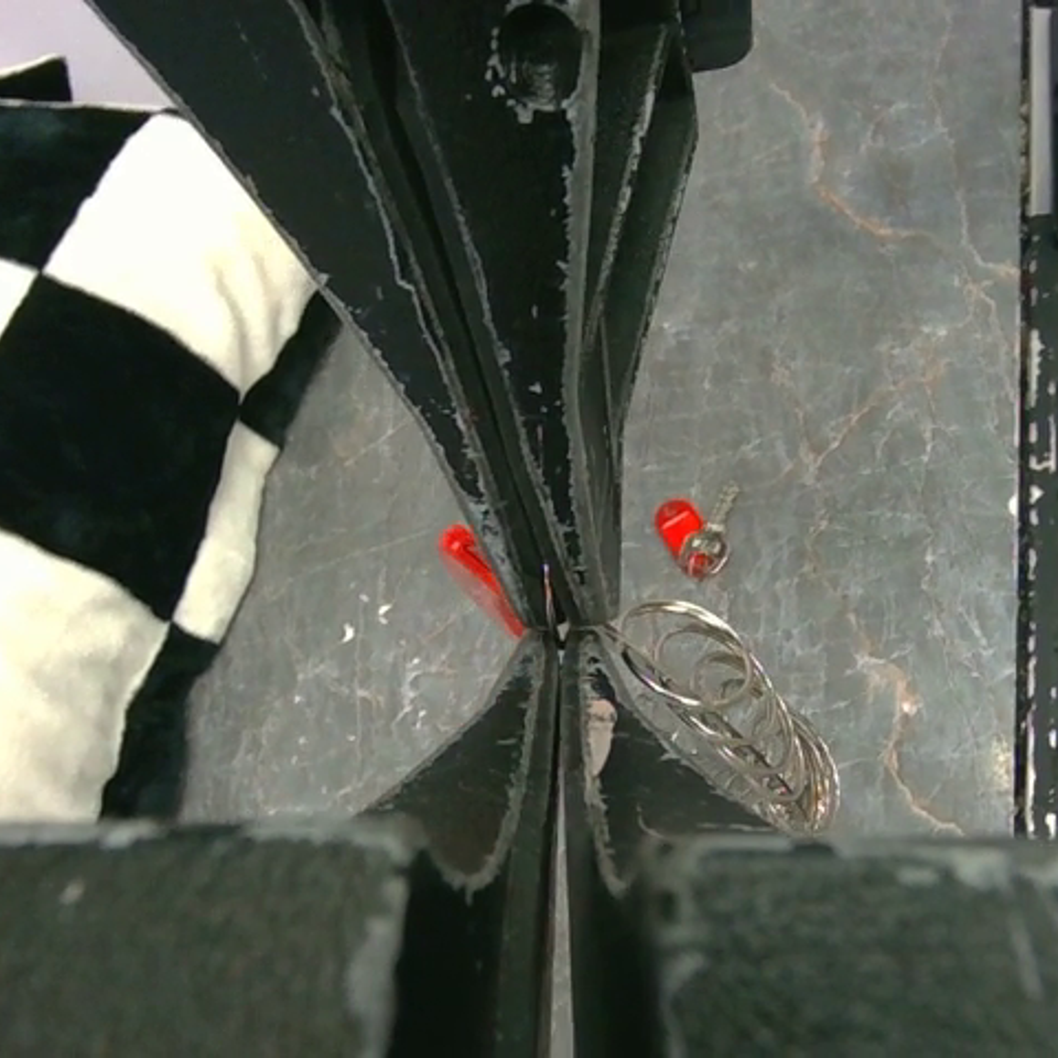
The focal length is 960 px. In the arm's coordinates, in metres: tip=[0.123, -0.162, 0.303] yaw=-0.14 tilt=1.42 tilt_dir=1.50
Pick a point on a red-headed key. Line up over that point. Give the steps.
Red-headed key: at (684, 532)
Going straight down, the gripper lands at: (845, 915)
Offset right in the picture ~ -0.055 m
Offset up in the picture ~ 0.190 m
Picture right, in the arm's axes = (cos(yaw), sin(yaw)) = (cos(-0.14), sin(-0.14)) = (0.990, -0.140)
Picture up, in the arm's axes = (-sin(yaw), cos(yaw)) = (0.140, 0.990)
Move = offset right * picture right + offset up * picture up = -0.055 * (0.990, -0.140) + 0.190 * (0.140, 0.990) = (-0.028, 0.196) m
Target = tip + move = (0.123, -0.162) + (-0.028, 0.196) = (0.095, 0.034) m
Distance to move = sqrt((-0.028)**2 + 0.196**2) = 0.198 m
Already lined up (within 0.02 m)? 0.198 >= 0.02, so no
